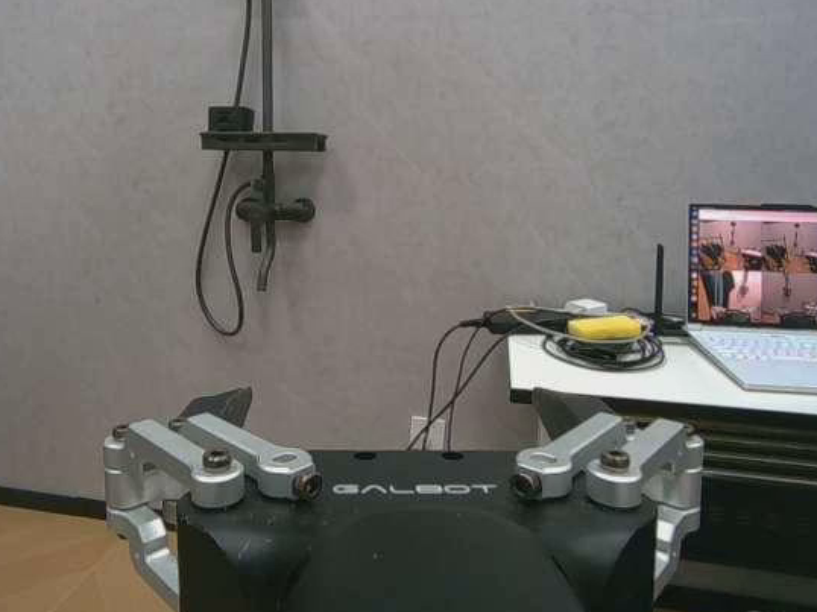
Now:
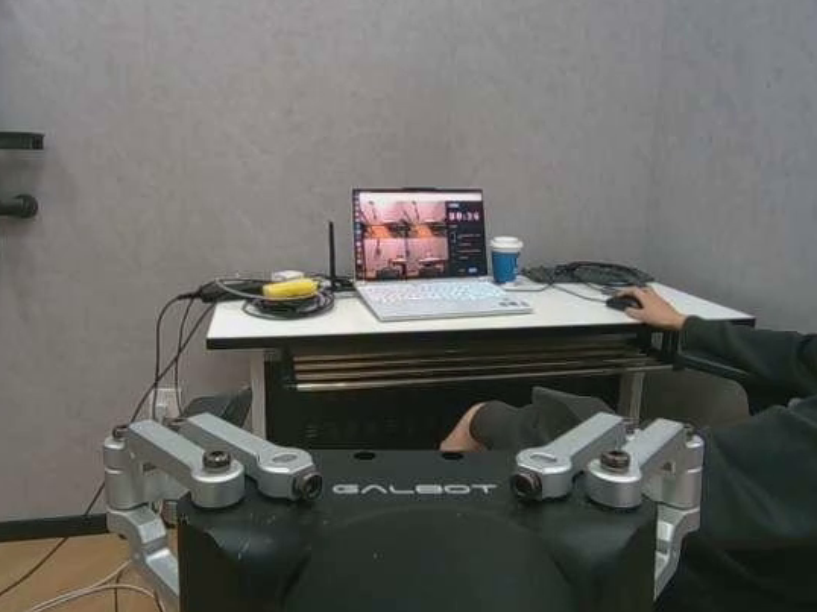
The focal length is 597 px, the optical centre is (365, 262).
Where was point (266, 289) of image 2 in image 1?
[573, 325]
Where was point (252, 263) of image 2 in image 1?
[540, 288]
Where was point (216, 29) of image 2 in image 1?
[519, 11]
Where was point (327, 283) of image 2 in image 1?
[648, 323]
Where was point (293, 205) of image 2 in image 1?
[596, 220]
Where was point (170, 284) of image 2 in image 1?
[446, 307]
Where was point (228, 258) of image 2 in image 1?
[512, 279]
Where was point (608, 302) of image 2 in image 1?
out of view
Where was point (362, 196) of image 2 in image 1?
[702, 213]
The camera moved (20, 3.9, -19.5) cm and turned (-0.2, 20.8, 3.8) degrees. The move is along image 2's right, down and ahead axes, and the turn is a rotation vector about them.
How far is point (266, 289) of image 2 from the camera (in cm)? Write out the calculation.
Same point in image 1: (573, 325)
Lens distortion: small
With the camera's turn undone = (573, 325) rotated by (0.2, -20.8, -3.8) degrees = (352, 313)
Shift in x = 352 − 266 = 86 px
Pixels from centre = 352 − 365 = -13 px
Depth = (focal length × move right − pixels from centre × move ahead) ÷ shift = (597 × 20 − (-13) × (-19.5)) ÷ 86 = (11940 − 253.5) ÷ 86 = 11686.5 ÷ 86 = 135.9 cm
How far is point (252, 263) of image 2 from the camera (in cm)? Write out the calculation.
Same point in image 1: (540, 288)
Lens distortion: small
With the camera's turn undone = (540, 288) rotated by (0.2, -20.8, -3.8) degrees = (320, 281)
Shift in x = 320 − 252 = 68 px
Pixels from centre = 320 − 365 = -45 px
Depth = (focal length × move right − pixels from centre × move ahead) ÷ shift = (597 × 20 − (-45) × (-19.5)) ÷ 68 = (11940 − 877.5) ÷ 68 = 11062.5 ÷ 68 = 162.7 cm
